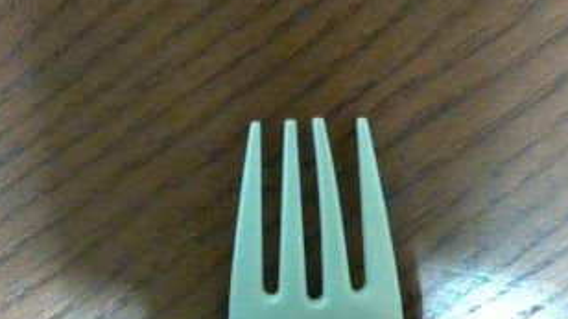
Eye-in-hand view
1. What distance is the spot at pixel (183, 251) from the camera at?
9.4 cm
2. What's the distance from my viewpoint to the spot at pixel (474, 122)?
8.6 cm
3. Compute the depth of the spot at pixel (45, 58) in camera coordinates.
8.8 cm
